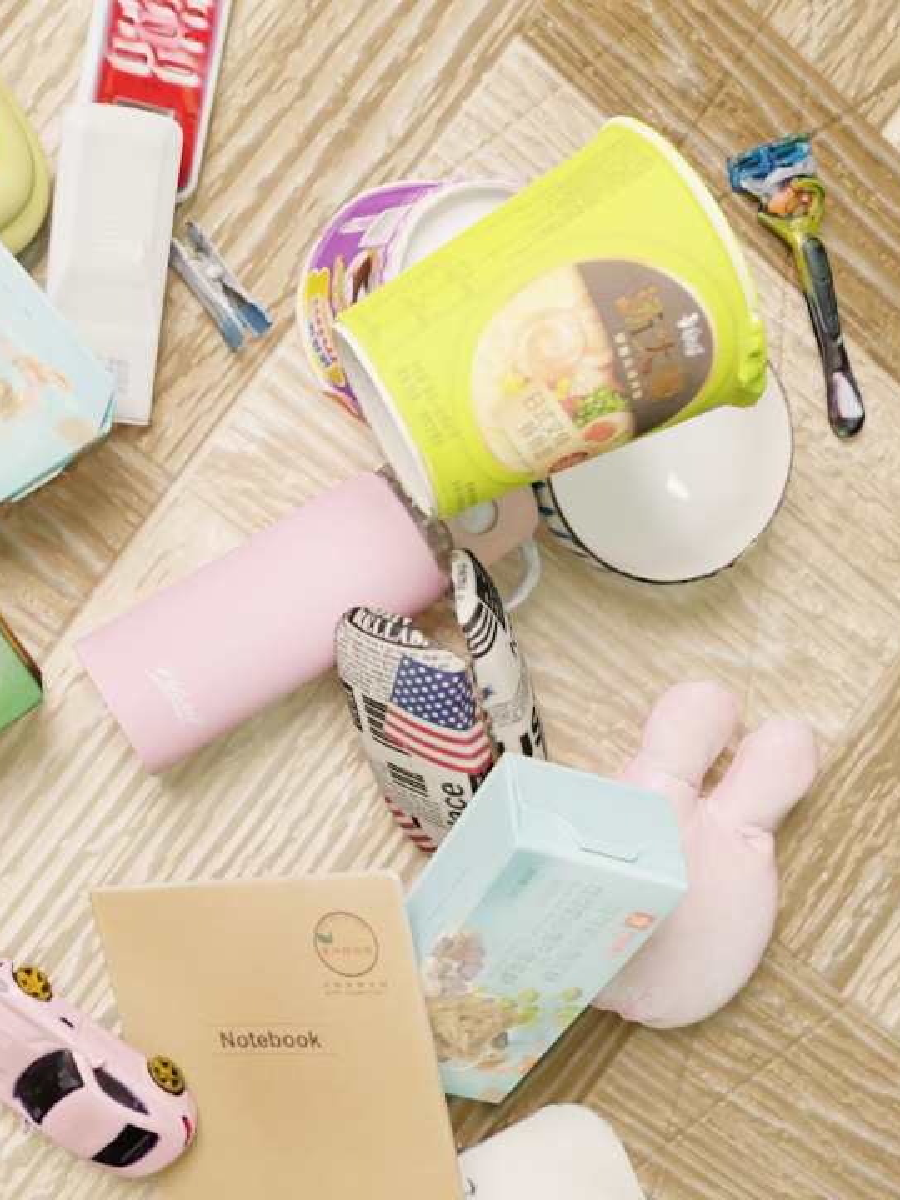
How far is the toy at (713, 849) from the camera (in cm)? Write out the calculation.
Edge pixels: (724, 688), (627, 1021)
Physical span ≈ 15.8 cm
Span in the image = sqrt((724 - 627)^2 + (1021 - 688)^2) = 347 px
Focal length ≈ 1530 px
Depth = focal length * physical span / span in the image = 1530 * 15.8 / 347 = 69.7 cm
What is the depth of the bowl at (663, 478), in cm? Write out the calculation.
Edge pixels: (549, 532), (789, 411)
Physical span ≈ 11.8 cm
Span in the image = sqrt((789 - 549)^2 + (532 - 411)^2) = 269 px
Depth = focal length * physical span / span in the image = 1530 * 11.8 / 269 = 67.1 cm
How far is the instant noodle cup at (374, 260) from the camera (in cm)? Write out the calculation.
Edge pixels: (503, 179), (345, 410)
Physical span ≈ 11.5 cm
Span in the image = sqrt((503 - 345)^2 + (410 - 179)^2) = 280 px
Depth = focal length * physical span / span in the image = 1530 * 11.5 / 280 = 62.8 cm
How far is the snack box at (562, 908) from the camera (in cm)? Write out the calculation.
Edge pixels: (674, 810), (440, 1080)
Physical span ≈ 14.9 cm
Span in the image = sqrt((674 - 440)^2 + (1080 - 810)^2) = 357 px
Depth = focal length * physical span / span in the image = 1530 * 14.9 / 357 = 63.9 cm
